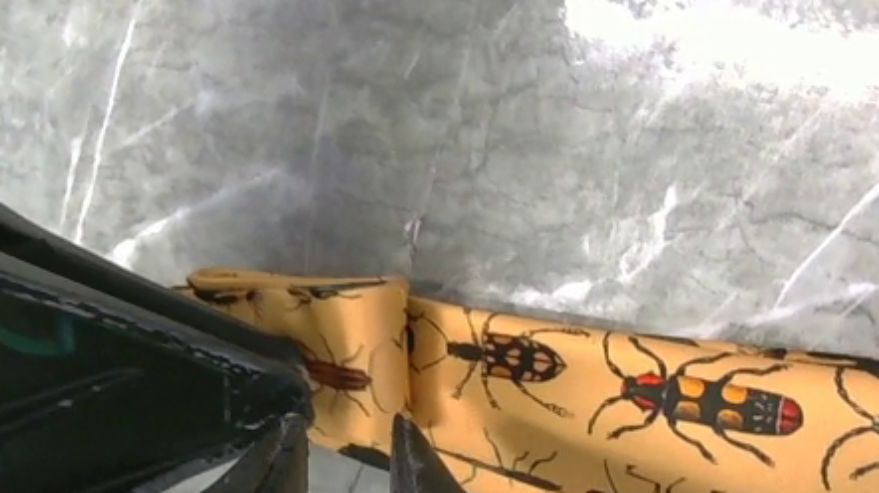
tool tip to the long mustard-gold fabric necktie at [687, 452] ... 6.1 cm.
